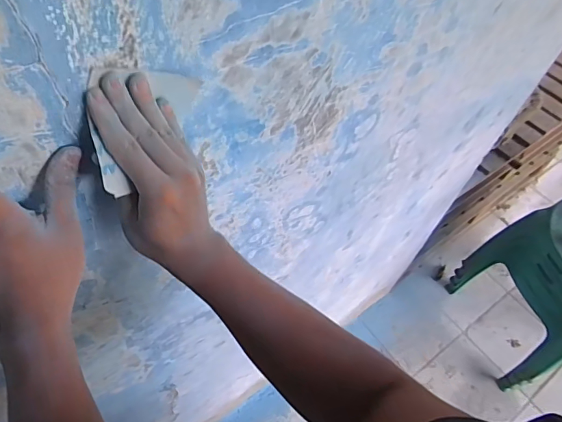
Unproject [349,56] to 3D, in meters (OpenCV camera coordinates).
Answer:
(0.073, -0.167, 0.472)

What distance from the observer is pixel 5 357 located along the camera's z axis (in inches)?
12.19

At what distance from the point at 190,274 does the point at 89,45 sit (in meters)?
0.204

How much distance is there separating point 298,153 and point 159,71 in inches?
9.87

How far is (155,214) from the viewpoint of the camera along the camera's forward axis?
34.4cm

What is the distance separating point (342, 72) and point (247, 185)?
0.557 feet

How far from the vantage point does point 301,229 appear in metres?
0.724

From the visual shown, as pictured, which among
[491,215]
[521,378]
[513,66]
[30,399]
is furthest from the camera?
[491,215]

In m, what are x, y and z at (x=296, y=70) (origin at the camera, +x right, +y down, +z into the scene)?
(0.014, -0.139, 0.430)

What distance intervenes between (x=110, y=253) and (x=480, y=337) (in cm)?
167.0

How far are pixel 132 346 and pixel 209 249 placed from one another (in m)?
0.347

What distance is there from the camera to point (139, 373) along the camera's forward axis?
73.5 cm

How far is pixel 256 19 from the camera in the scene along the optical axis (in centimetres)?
35.3

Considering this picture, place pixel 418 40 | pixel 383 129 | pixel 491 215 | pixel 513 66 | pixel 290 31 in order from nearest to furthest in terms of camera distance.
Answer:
pixel 290 31, pixel 418 40, pixel 383 129, pixel 513 66, pixel 491 215

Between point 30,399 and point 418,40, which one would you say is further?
point 418,40

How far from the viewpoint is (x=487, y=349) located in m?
1.713

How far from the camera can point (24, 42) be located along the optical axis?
0.825 ft

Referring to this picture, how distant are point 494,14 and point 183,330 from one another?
671 millimetres

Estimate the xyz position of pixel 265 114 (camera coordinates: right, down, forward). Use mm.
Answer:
(-17, -100, 449)

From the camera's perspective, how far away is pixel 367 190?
79.7 centimetres

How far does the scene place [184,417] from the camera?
114.2cm

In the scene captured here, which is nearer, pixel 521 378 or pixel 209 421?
pixel 209 421

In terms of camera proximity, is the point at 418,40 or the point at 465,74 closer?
the point at 418,40
